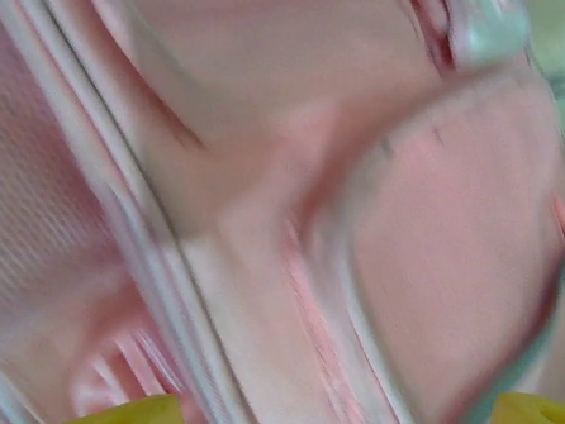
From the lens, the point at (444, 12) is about 212 mm away.
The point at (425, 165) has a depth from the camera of 161 mm.
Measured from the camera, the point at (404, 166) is 152 mm away.
